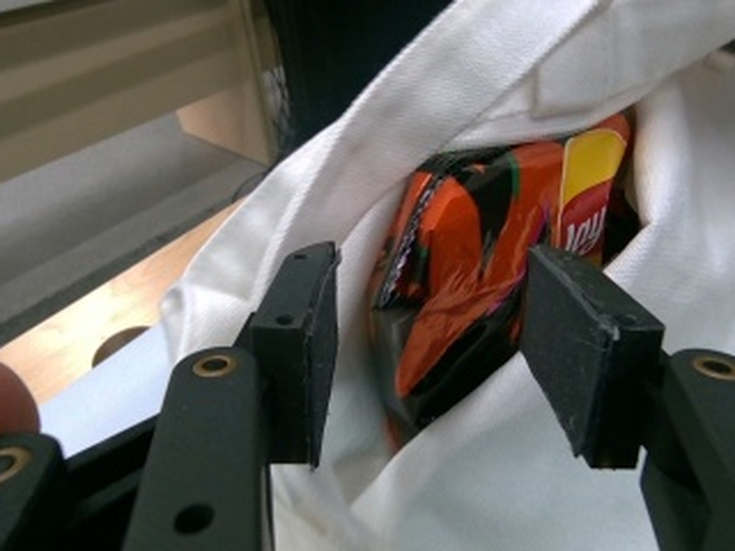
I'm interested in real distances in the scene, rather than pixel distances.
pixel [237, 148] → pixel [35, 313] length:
0.95 metres
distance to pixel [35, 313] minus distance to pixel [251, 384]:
1.32 metres
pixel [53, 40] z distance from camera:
1.22 metres
